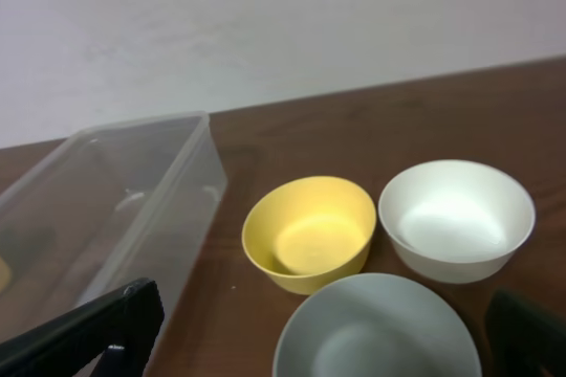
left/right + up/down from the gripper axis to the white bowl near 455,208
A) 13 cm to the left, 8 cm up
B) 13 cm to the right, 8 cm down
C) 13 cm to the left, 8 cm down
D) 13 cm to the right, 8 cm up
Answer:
B
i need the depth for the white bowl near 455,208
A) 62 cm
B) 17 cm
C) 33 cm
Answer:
C
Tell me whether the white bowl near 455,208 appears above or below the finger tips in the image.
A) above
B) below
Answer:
A
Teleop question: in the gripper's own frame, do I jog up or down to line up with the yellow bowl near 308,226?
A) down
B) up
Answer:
A
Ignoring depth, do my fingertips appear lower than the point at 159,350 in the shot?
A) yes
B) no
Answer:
B
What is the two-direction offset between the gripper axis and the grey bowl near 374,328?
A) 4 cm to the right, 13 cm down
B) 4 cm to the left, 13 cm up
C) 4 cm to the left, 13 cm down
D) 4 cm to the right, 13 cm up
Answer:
A
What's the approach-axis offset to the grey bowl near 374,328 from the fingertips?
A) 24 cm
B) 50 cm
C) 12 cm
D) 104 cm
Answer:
C
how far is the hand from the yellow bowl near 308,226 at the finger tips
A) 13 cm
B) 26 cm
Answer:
B
